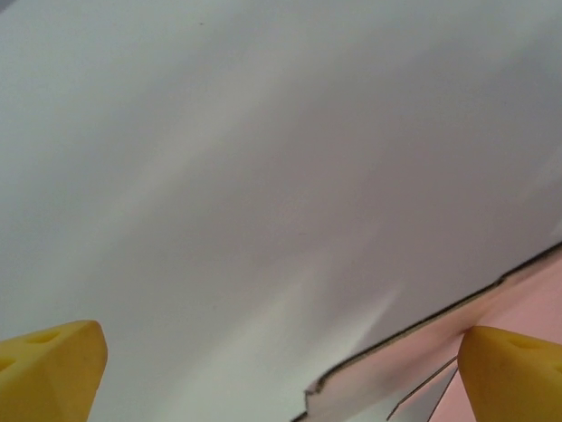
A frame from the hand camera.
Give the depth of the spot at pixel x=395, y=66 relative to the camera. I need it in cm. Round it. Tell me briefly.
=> It's roughly 31 cm from the lens.
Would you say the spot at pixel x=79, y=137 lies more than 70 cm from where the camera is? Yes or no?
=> No.
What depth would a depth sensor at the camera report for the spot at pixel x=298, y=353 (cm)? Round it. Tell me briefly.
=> Roughly 24 cm.
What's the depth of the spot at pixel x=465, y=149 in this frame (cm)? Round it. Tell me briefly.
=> Approximately 28 cm.
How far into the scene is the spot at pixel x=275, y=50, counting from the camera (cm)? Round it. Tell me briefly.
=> It's 32 cm away.
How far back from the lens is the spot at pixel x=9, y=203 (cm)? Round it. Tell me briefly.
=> 29 cm.
